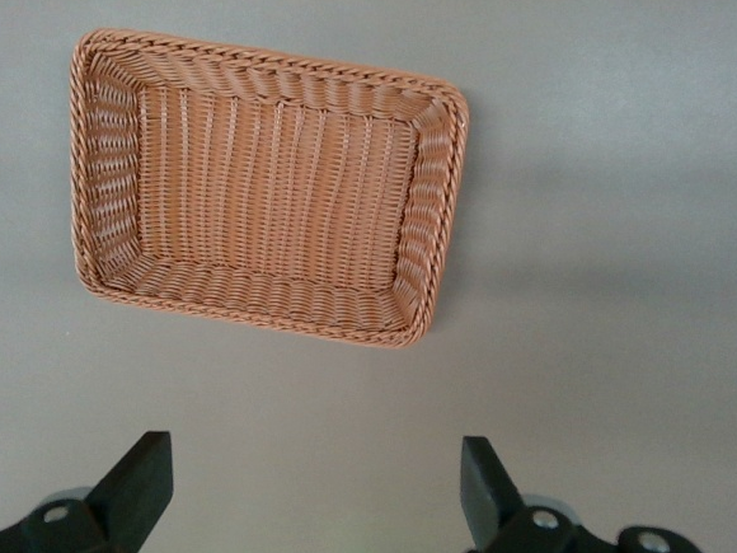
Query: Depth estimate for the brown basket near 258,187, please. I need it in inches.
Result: 19.4 inches
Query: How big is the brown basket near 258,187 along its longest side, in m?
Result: 0.343 meters
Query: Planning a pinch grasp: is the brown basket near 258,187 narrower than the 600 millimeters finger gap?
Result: Yes
